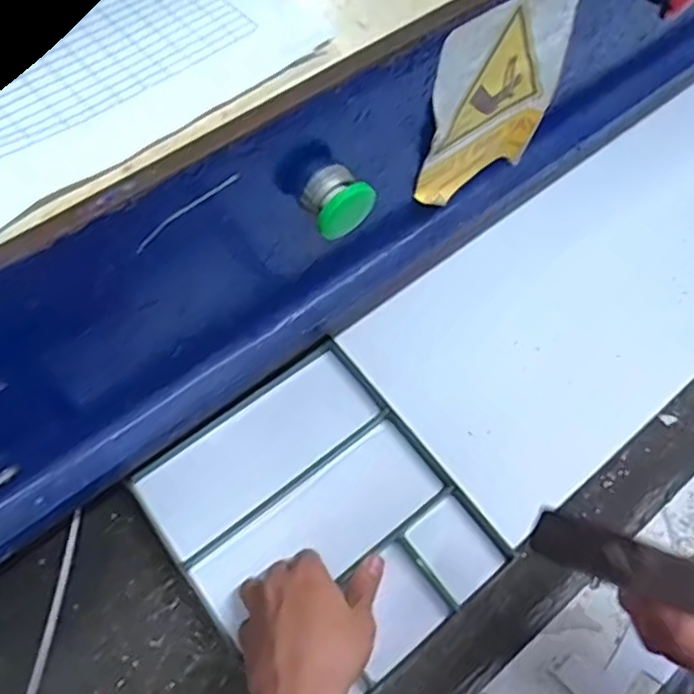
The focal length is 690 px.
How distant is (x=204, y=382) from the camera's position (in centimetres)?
47.3

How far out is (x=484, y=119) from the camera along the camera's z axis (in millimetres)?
461

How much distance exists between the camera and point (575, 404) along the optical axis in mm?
1957

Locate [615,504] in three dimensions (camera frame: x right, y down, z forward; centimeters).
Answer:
(22.4, 13.0, 57.4)

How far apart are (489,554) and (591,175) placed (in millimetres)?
1233

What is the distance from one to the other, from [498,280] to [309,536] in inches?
53.47

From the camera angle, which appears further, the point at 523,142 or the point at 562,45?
the point at 523,142

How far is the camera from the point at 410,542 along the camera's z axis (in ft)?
1.750

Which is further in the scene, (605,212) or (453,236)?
(605,212)

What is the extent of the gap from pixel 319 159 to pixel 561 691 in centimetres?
43.7

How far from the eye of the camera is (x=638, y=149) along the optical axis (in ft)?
4.689

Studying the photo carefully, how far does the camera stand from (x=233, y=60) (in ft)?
1.137

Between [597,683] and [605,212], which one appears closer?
[597,683]

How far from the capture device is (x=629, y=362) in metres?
1.857

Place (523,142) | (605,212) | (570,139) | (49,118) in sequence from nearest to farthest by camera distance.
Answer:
(49,118) → (523,142) → (570,139) → (605,212)

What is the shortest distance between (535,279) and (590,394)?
1.333 ft

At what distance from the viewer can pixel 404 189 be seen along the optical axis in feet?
1.549

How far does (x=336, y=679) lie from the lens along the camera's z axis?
0.419m

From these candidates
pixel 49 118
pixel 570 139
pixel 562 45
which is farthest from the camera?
pixel 570 139

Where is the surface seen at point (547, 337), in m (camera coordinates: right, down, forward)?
(0.554, -0.029, 1.876)

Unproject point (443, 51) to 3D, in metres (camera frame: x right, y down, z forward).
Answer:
(0.054, -0.166, 0.370)

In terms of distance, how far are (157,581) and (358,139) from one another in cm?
37.4

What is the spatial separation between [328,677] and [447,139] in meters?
0.342
